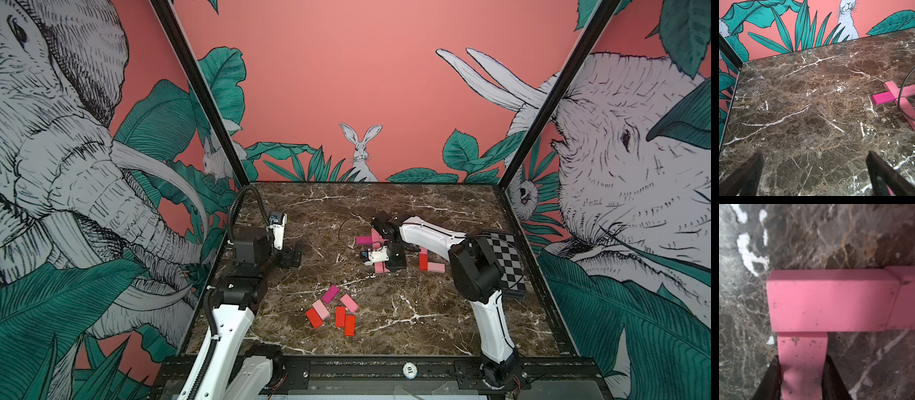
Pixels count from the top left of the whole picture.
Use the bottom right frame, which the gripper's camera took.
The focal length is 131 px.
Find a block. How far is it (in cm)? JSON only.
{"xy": [802, 348], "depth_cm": 7.6}
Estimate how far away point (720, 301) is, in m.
0.081
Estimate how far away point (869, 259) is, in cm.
6.9
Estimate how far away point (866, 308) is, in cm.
6.3
